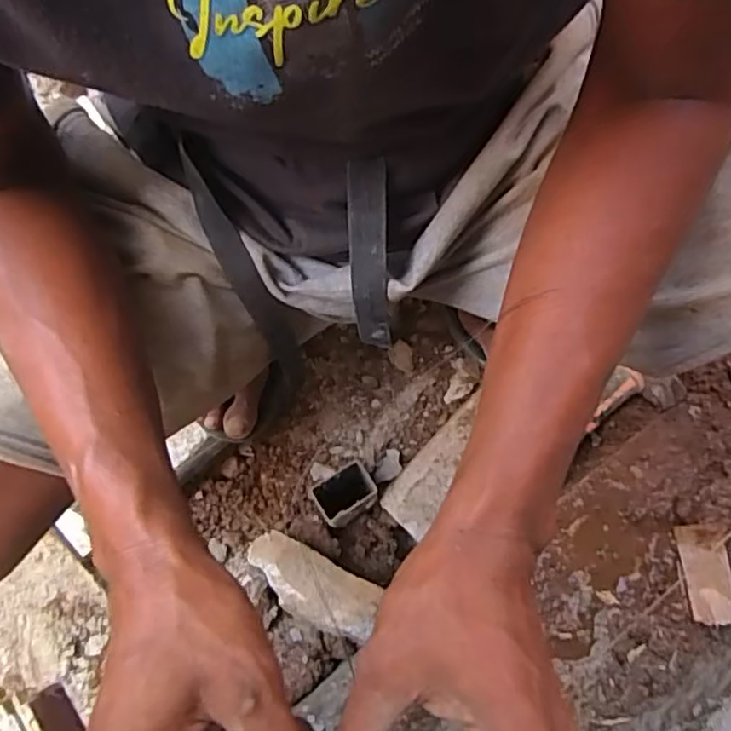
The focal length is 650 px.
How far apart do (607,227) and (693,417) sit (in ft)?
1.490

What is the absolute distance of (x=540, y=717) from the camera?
0.792ft

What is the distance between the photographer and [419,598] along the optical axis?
275mm

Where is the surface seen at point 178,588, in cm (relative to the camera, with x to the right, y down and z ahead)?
(-8.1, 9.7, 27.8)

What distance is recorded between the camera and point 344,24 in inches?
9.63

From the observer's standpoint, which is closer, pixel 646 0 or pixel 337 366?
pixel 646 0

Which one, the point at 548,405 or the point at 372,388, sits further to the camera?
the point at 372,388

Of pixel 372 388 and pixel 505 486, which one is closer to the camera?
pixel 505 486

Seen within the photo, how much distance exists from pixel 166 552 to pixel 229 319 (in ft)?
0.684

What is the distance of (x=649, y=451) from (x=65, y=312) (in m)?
0.579

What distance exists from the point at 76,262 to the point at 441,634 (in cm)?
26.8

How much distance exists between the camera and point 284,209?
1.423ft

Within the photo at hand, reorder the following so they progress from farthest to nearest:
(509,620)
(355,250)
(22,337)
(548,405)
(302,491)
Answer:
(302,491) → (355,250) → (22,337) → (548,405) → (509,620)

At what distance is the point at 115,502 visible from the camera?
0.981ft

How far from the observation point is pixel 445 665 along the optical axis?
25.6 centimetres

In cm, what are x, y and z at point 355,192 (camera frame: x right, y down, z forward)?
(-0.6, -10.6, 40.0)

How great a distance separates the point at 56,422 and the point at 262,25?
0.684ft

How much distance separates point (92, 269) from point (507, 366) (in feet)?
0.757

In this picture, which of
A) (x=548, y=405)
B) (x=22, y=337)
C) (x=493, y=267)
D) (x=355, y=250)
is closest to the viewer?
(x=548, y=405)

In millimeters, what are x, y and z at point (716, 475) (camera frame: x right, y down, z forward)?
(359, 113, 663)

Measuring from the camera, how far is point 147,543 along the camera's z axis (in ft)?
0.956

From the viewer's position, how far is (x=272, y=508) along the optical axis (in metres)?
0.706

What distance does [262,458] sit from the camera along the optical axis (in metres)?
0.708
